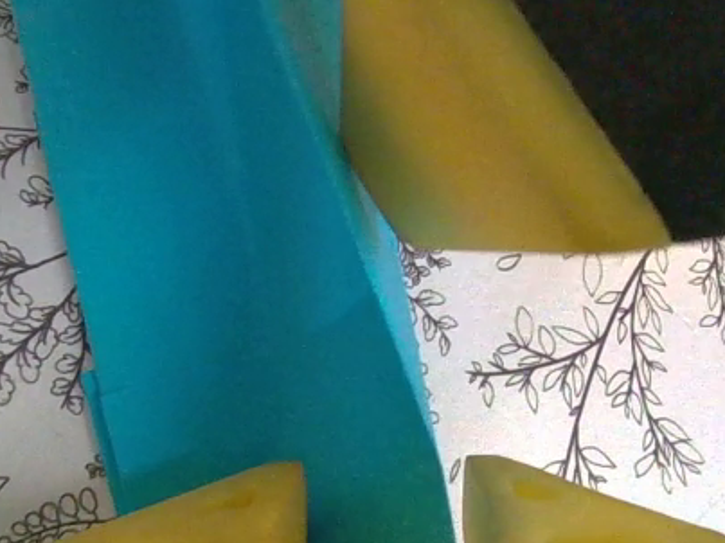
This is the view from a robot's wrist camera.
fingertips—the teal paper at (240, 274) distance?
3.7cm

